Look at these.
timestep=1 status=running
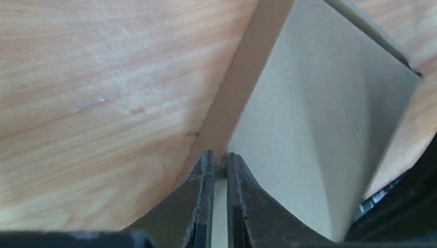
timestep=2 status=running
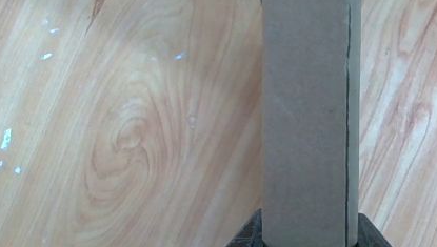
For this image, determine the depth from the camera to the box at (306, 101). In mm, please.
103 millimeters
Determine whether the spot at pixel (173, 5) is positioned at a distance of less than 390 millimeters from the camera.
yes
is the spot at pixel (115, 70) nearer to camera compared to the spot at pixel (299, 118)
no
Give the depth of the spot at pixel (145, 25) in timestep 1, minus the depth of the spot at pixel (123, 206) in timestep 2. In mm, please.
-51 millimeters
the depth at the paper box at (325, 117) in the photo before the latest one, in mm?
168 millimeters
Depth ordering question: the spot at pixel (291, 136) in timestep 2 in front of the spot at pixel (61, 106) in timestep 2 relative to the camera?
yes
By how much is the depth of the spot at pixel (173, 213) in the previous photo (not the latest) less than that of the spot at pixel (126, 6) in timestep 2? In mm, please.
118 millimeters
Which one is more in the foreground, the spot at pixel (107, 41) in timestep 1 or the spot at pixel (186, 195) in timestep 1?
the spot at pixel (186, 195) in timestep 1
